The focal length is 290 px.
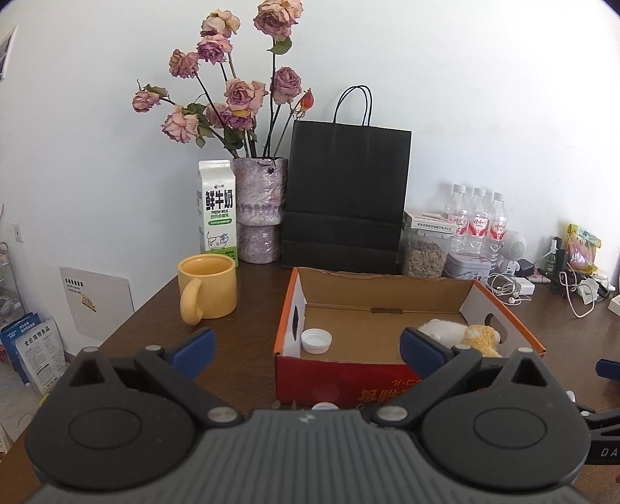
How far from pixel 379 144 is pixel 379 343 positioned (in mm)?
390

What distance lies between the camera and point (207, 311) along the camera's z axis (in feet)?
1.371

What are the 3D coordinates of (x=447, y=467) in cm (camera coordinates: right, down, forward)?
(2.6, 3.9, 3.9)

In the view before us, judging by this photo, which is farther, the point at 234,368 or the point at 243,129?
the point at 243,129

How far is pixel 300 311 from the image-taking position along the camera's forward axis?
42.4 centimetres

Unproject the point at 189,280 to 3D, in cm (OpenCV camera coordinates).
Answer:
(-17.2, 3.1, 39.5)

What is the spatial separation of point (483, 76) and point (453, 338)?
0.681 m

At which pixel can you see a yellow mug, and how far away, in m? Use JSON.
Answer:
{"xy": [207, 289], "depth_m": 0.405}

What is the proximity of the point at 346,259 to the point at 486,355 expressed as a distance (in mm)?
387

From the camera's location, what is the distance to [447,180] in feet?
2.154

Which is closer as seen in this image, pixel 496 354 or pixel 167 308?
pixel 496 354

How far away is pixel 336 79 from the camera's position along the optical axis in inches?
23.63

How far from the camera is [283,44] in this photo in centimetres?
37.8

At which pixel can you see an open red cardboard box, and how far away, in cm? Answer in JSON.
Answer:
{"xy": [341, 384], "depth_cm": 26.2}

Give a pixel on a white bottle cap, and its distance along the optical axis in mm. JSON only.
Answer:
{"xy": [317, 340], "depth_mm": 372}

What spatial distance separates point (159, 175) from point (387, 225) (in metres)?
0.620

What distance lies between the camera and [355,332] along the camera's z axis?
1.381ft

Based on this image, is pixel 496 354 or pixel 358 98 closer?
pixel 496 354

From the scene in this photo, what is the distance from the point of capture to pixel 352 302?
47.9 cm

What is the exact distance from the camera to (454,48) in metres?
0.530
